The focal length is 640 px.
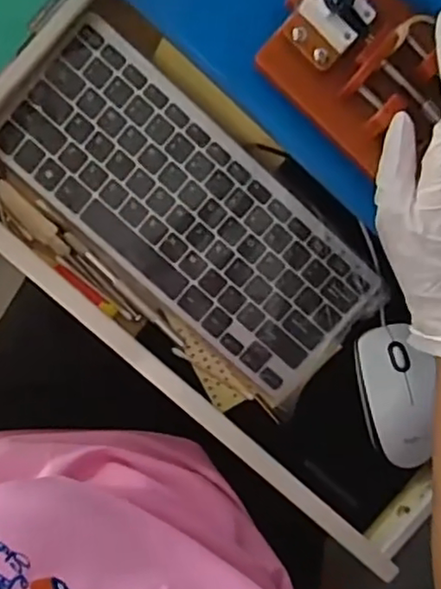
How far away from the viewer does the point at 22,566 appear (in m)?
0.240

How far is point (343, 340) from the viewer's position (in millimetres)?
474

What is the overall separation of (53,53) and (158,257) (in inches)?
6.13

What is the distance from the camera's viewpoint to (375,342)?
1.536 feet

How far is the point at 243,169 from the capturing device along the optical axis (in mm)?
459

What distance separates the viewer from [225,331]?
46.9cm

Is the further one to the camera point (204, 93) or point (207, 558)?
point (204, 93)

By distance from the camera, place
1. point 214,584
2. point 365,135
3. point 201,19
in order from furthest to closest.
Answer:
point 201,19 > point 365,135 > point 214,584

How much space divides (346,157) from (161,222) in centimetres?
13.6

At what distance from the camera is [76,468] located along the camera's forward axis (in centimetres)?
42.1

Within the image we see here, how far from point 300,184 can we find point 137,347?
16.9cm

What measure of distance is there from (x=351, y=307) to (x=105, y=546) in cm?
25.4

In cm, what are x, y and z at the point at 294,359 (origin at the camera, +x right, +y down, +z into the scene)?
(5.5, 4.8, 46.8)

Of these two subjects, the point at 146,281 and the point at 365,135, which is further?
the point at 146,281

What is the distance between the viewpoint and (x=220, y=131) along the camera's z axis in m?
0.461

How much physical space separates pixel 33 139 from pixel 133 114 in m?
0.073

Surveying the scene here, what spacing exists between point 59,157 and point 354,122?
205mm

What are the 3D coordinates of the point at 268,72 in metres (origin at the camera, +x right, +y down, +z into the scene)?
(0.029, -0.134, 0.399)

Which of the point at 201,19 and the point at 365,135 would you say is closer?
the point at 365,135

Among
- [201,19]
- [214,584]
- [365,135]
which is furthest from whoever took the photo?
[201,19]

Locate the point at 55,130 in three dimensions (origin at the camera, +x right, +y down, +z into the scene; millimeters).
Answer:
(-116, -114, 456)

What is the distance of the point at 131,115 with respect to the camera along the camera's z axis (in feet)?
1.497

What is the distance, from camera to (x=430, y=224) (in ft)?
1.116
